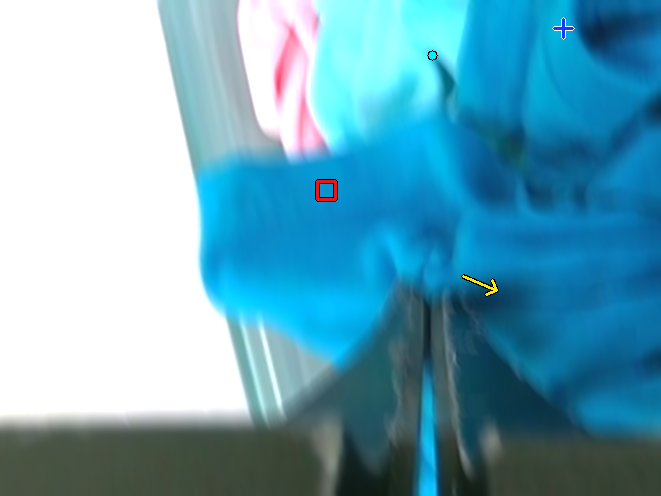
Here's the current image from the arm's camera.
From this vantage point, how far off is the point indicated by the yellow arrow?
13.0 cm
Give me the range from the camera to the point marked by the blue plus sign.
10.9 cm
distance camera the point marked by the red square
15.9 cm
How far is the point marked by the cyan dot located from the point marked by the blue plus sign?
10.0 cm
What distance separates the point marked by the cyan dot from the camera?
20.6 cm
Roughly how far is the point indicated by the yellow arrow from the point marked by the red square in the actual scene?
4.7 cm
